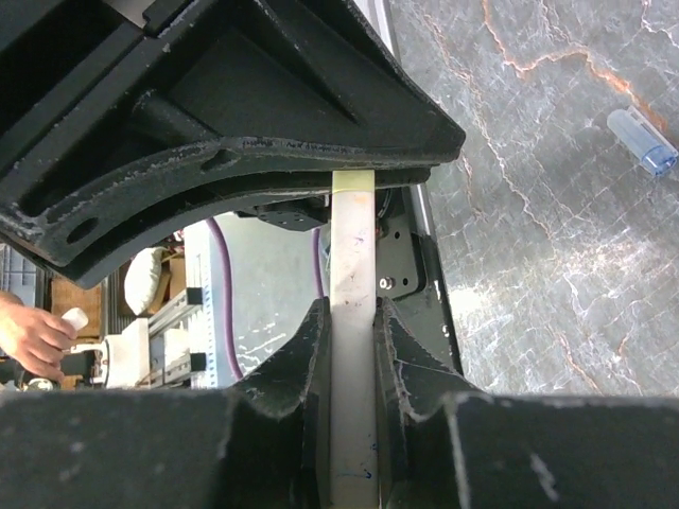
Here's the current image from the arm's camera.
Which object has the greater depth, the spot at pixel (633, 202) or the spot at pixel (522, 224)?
spot at pixel (522, 224)

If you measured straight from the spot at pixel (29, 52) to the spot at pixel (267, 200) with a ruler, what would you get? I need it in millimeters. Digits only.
75

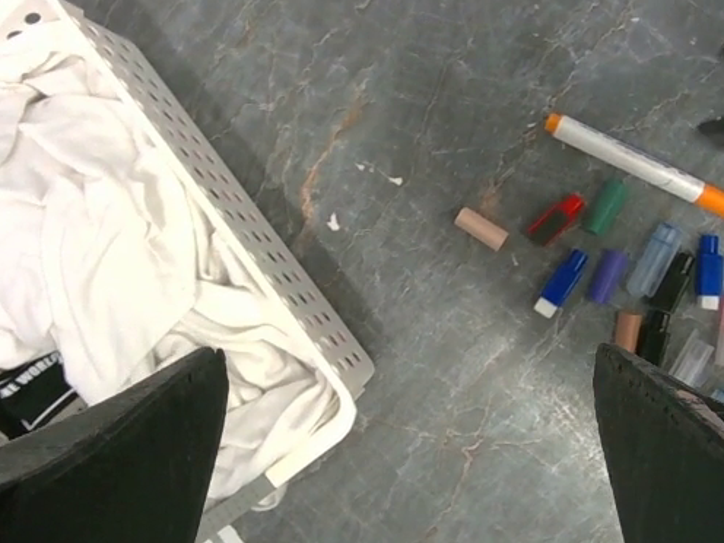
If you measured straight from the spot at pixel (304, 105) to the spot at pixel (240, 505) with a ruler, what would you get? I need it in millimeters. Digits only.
236

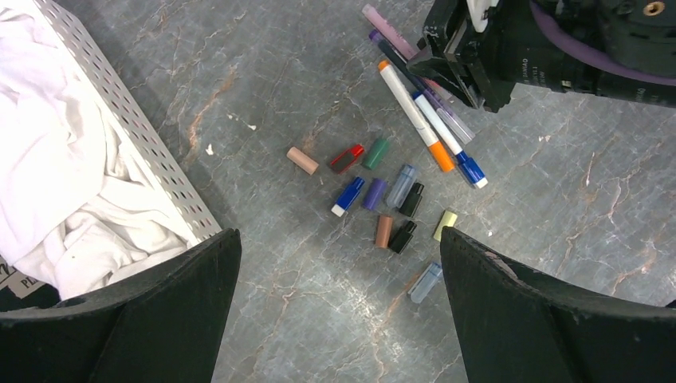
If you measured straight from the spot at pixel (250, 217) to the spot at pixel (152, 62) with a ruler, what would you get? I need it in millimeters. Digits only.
179

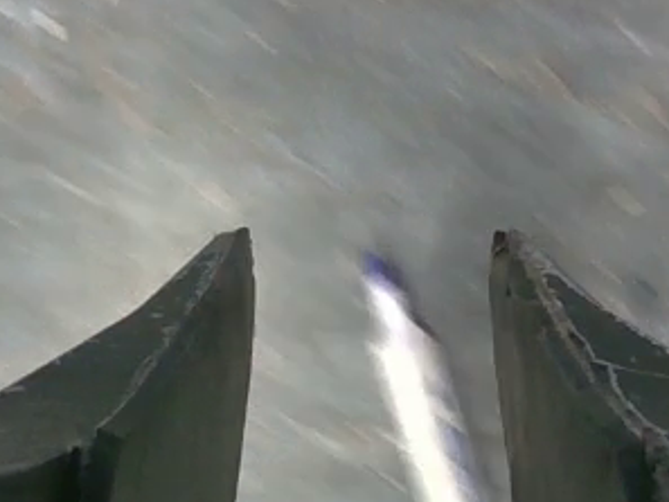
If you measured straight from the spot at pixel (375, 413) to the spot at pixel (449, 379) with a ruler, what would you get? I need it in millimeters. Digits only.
19

